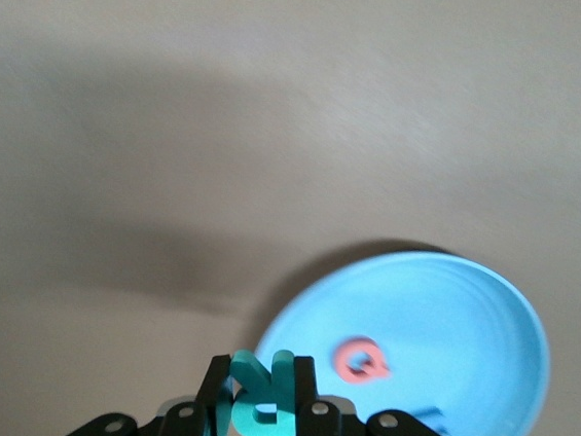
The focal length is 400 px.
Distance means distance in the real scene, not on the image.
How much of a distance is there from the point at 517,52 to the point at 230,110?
0.167 m

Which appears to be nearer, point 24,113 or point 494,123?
point 24,113

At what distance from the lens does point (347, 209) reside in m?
0.243

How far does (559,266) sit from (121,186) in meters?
0.286

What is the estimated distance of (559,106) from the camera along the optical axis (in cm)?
23.9

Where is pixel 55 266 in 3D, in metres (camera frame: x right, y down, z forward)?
(-0.141, 0.029, 0.236)

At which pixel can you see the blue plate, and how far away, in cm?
[493, 354], 27.1 cm

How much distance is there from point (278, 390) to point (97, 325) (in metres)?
0.158

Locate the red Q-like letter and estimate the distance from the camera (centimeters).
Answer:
(361, 360), 26.4 centimeters

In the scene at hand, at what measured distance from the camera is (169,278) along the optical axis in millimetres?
244

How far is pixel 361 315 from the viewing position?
0.256 meters

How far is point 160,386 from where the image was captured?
26.2 centimetres

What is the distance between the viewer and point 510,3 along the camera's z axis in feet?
0.730

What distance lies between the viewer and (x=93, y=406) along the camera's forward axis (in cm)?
26.2

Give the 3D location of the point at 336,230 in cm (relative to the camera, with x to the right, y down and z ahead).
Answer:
(2.8, 0.8, 24.5)

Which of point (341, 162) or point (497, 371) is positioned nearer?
point (341, 162)

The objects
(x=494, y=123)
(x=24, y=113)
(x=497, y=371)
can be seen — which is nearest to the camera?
(x=24, y=113)

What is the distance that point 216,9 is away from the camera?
0.690ft

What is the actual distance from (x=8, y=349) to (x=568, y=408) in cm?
39.9
